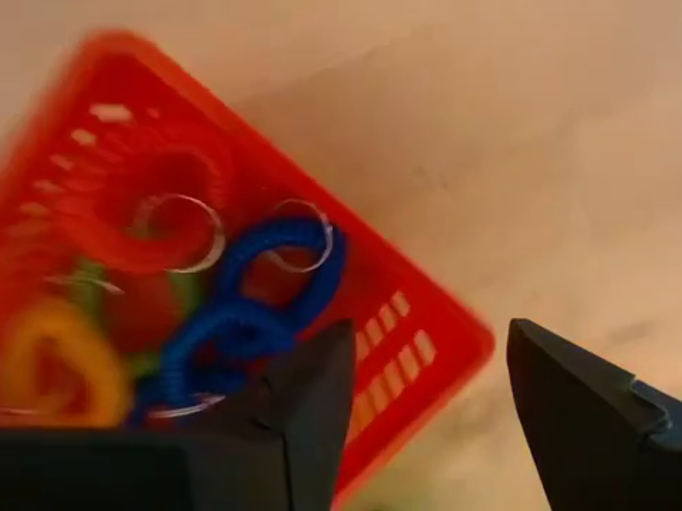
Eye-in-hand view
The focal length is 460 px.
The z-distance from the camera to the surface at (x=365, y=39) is 143 mm.
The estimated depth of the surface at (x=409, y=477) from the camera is 211 mm.
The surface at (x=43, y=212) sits 150 mm from the camera.
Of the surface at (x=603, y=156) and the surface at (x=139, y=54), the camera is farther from the surface at (x=603, y=156).
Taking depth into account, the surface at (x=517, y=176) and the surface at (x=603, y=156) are 34 mm apart.
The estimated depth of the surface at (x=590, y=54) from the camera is 149 mm.
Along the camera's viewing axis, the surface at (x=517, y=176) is 163 mm out.
